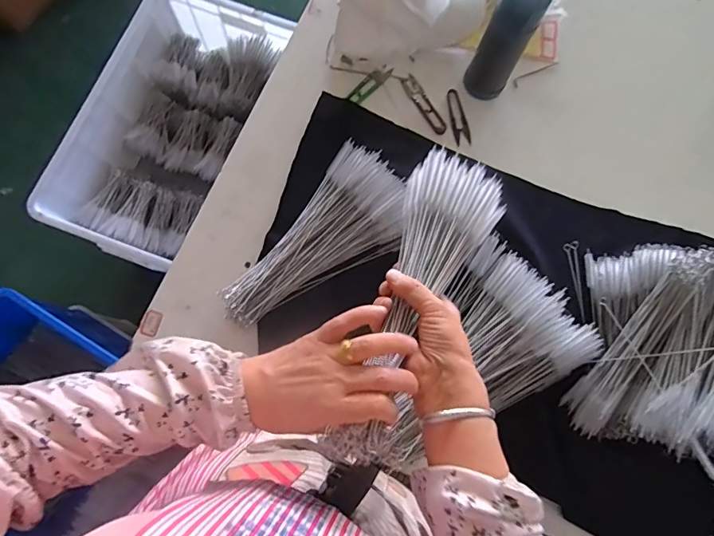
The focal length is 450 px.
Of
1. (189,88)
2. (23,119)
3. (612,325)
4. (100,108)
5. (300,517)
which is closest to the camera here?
(300,517)

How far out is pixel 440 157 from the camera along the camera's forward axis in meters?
0.484

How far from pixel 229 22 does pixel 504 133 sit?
27.59 inches

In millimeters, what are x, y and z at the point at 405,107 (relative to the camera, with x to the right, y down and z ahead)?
(80, -265, 749)

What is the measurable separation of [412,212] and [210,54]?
88.4 cm

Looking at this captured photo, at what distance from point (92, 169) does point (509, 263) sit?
89.4 cm

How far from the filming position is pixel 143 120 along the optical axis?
108.7cm

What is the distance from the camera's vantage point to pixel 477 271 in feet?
2.248

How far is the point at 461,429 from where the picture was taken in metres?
0.358

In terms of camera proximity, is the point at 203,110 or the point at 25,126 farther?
the point at 25,126

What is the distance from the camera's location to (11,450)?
303 mm

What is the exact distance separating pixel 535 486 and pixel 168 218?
0.899 m

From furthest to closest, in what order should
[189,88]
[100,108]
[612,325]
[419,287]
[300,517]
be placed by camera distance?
[189,88], [100,108], [612,325], [419,287], [300,517]

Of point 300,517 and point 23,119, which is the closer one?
point 300,517

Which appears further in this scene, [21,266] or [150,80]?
[21,266]

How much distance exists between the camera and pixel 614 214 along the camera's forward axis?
0.731m

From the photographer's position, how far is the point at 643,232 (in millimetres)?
719

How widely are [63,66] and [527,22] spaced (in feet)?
5.574

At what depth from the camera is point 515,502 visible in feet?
1.069

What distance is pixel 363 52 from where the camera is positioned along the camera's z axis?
733 mm

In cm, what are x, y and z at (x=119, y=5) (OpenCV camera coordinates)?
(-82.7, -91.3, 157.8)

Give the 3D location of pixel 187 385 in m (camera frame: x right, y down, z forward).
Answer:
(-0.130, 0.090, 0.347)

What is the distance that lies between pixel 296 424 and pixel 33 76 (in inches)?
73.27
